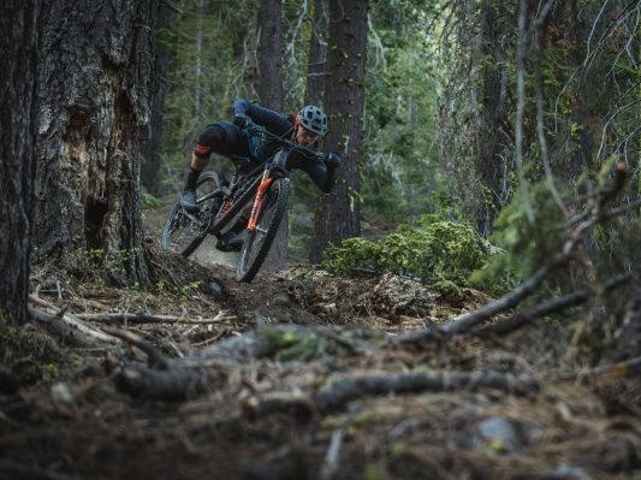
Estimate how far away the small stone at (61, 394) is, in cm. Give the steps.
Endpoints: (51, 395), (73, 395)
Real span ≈ 8.7 cm
Apparent span = 73 - 51 = 22 px
Focal length ≈ 800 px
Depth = focal length * real span / apparent span = 800 * 8.7 / 22 = 316.4 cm
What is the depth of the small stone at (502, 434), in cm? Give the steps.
Endpoints: (479, 422), (521, 446)
Real span ≈ 15.1 cm
Apparent span = sqrt((521 - 479)^2 + (446 - 422)^2) = 48 px
Depth = focal length * real span / apparent span = 800 * 15.1 / 48 = 251.7 cm
